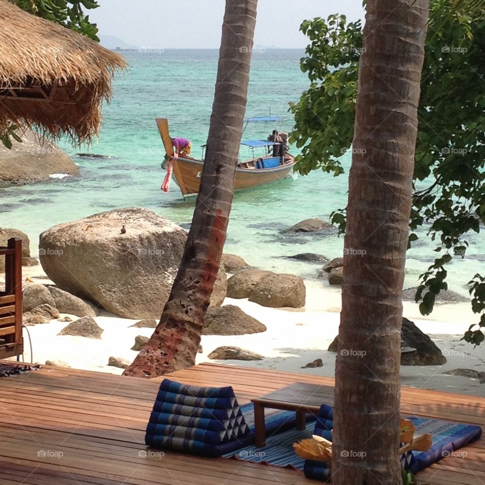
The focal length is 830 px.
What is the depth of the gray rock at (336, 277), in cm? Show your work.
Edge pixels: (337, 267), (337, 286)
Real span ≈ 34.4 cm
Apparent span = 286 - 267 = 19 px
Distance = focal length × real span / apparent span = 830 × 34.4 / 19 = 1502.7 cm
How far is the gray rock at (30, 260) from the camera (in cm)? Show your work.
Edge pixels: (22, 262), (38, 262)
Real span ≈ 31.4 cm
Apparent span = 38 - 22 = 16 px
Distance = focal length × real span / apparent span = 830 × 31.4 / 16 = 1628.9 cm
